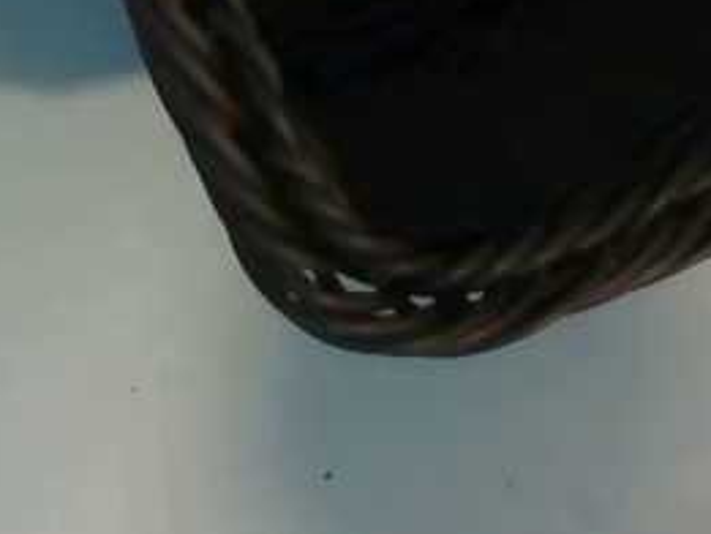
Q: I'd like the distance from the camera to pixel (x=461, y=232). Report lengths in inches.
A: 10.4 in.
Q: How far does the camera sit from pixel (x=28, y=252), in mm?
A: 357 mm.
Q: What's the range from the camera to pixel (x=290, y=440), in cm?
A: 40.5 cm.
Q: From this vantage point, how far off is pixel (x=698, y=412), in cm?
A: 46.6 cm.
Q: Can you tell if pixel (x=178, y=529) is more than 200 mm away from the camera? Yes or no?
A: Yes.
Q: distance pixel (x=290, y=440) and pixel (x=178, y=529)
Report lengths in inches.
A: 1.6 in.
